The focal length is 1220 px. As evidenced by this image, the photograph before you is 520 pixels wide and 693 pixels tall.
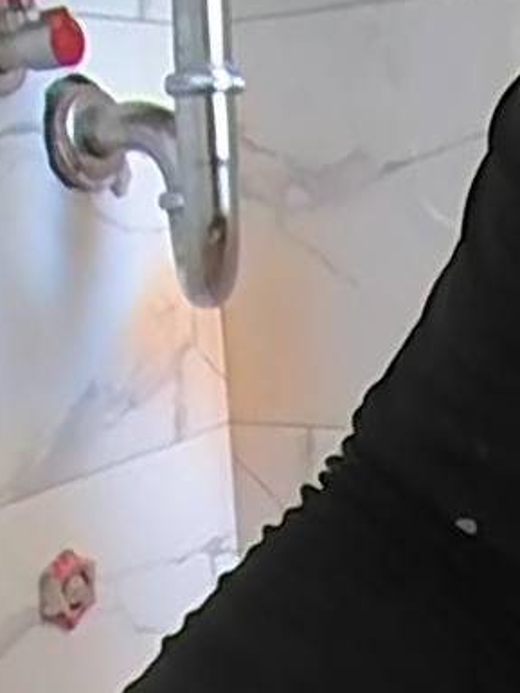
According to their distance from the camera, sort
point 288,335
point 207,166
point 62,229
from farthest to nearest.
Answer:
point 288,335 > point 62,229 > point 207,166

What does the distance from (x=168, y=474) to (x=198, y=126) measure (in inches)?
12.58

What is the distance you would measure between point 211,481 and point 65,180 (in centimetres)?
26.2

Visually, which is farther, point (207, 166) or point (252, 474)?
point (252, 474)

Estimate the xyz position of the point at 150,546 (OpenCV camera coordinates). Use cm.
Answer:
(-7.9, 14.3, 86.7)

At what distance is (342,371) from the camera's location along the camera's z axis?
879 millimetres

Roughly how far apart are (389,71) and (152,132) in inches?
7.70

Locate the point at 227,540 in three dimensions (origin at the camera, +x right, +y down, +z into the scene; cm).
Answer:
(-2.5, 15.0, 93.4)

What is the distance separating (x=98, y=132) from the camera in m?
0.780

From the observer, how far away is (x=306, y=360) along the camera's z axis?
2.959 feet

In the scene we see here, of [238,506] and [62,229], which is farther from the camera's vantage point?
[238,506]

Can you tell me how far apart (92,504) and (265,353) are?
182 millimetres

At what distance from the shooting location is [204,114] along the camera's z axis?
651mm

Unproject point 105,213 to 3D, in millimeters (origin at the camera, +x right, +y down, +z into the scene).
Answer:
(-103, -87, 824)

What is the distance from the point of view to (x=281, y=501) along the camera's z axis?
0.921 m

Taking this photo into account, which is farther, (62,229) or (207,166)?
(62,229)

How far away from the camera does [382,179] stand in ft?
2.766

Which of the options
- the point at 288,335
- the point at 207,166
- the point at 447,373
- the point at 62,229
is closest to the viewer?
the point at 447,373

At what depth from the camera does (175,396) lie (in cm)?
88.5

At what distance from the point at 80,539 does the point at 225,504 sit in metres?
0.159

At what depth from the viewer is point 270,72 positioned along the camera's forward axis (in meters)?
0.876

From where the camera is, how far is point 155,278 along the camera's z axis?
86.5 cm

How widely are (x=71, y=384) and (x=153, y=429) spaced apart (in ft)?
0.293
